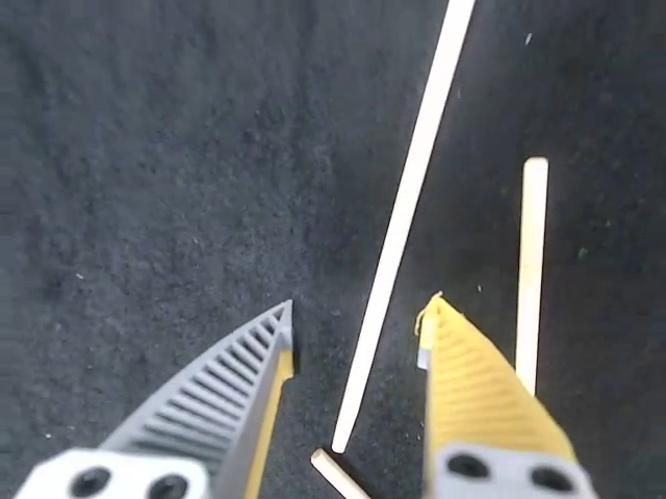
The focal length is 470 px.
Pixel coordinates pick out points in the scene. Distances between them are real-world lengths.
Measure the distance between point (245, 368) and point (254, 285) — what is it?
0.143 ft

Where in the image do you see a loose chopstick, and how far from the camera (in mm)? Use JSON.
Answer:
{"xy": [401, 230], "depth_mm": 137}

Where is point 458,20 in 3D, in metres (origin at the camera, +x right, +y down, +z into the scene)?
(0.035, -0.057, 0.121)

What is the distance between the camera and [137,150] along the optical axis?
0.441ft

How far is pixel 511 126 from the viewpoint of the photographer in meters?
0.128

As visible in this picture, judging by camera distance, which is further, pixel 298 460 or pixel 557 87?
pixel 298 460

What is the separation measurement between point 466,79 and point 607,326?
0.282 ft

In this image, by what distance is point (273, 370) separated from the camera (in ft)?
0.360

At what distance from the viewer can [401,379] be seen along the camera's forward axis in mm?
152

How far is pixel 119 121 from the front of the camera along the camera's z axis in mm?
132

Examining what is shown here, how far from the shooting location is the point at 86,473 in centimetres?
7.2

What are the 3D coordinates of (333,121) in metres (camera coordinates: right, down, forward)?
(0.003, -0.033, 0.129)

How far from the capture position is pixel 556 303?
0.467ft

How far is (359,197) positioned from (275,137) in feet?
0.095

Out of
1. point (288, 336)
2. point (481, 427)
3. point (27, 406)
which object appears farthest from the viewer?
point (27, 406)

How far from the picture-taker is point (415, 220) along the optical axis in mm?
137

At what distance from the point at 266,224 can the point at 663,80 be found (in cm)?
11.2

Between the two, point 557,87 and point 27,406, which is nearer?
point 557,87
